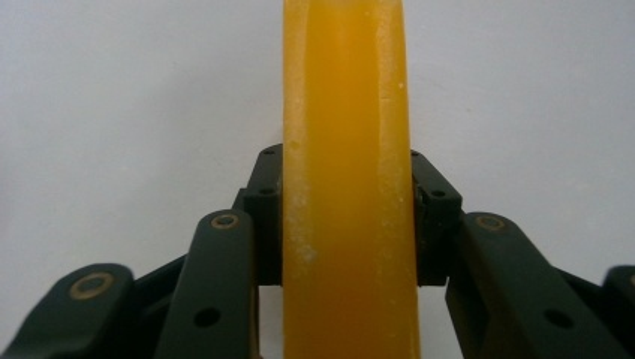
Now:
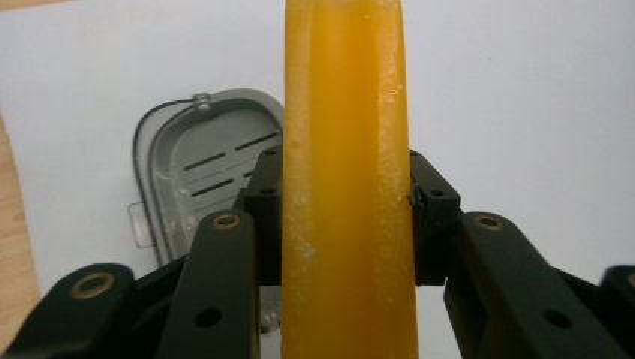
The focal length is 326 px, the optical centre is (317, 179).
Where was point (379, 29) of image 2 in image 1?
moved
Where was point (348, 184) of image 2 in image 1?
moved
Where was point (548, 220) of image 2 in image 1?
hidden
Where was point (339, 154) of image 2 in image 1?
moved
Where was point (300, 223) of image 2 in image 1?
moved
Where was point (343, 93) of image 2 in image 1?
moved
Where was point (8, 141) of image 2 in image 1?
out of view
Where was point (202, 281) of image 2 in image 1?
on the gripper
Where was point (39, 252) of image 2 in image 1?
out of view
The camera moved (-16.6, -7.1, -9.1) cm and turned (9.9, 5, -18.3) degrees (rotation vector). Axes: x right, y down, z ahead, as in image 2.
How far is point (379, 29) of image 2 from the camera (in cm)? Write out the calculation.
Match in image 1: it moved, so can't triangulate
Estimated depth ≈ 8.8 cm
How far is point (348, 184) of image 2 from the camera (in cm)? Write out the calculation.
Match in image 1: it moved, so can't triangulate
Estimated depth ≈ 8.2 cm
